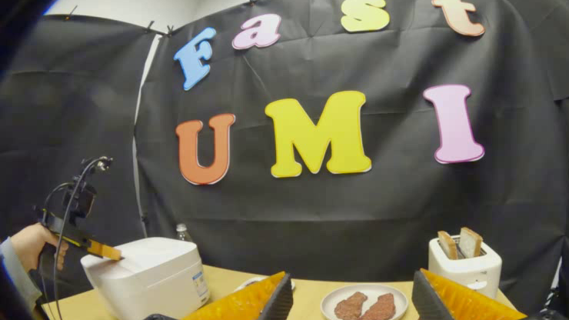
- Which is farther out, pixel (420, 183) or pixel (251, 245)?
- Pixel (251, 245) is deeper.
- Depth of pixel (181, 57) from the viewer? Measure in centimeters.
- About 112.3 cm from the camera.
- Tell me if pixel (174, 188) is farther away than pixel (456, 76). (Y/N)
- Y.
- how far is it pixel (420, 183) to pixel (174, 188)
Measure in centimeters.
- They're about 98.4 cm apart.
